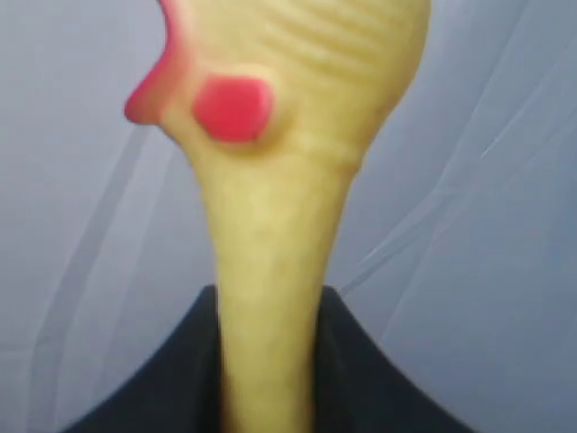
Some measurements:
pixel (x=181, y=408)/pixel (x=45, y=431) farther from lens ... Pixel (x=45, y=431)
depth excess of pixel (x=488, y=16) over pixel (x=255, y=13) ... 36.6 cm
pixel (x=394, y=281) depth ... 55.9 cm
range to pixel (x=511, y=344) ... 67.4 cm
